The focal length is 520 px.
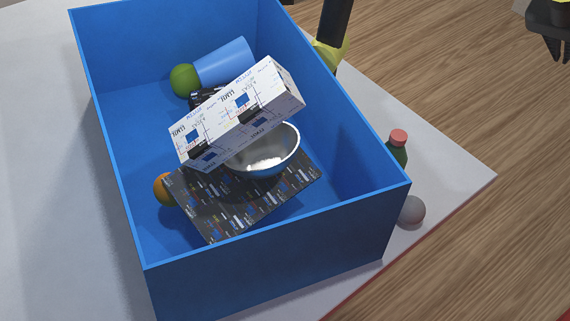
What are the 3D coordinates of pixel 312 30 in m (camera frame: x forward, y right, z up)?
(2.503, 0.132, 0.622)

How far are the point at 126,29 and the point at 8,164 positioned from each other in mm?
353

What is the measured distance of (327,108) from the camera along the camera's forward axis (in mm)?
973

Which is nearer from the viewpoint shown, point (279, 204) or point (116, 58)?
point (279, 204)

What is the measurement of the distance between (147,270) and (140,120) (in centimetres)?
53.4

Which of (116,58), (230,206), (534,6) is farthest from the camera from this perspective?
(116,58)

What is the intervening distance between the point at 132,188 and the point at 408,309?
3.206 ft

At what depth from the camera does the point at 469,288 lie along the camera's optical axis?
165.3 centimetres

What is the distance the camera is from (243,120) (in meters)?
0.764

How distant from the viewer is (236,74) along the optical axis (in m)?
1.049

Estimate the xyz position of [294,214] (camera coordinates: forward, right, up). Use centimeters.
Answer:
(98.8, 1.7, -10.3)

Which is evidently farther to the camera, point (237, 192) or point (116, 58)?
point (116, 58)

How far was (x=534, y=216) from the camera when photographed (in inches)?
73.18

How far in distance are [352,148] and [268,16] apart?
0.389 metres

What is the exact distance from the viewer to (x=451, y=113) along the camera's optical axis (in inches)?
85.92

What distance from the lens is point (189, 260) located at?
0.681 m

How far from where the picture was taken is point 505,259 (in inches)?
68.21

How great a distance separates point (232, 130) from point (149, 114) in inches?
16.70

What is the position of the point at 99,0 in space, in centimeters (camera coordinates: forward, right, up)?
(140.7, -49.8, 42.8)

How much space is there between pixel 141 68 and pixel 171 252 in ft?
1.494

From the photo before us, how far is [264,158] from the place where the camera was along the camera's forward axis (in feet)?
2.942

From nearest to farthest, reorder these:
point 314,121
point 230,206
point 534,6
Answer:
1. point 534,6
2. point 230,206
3. point 314,121
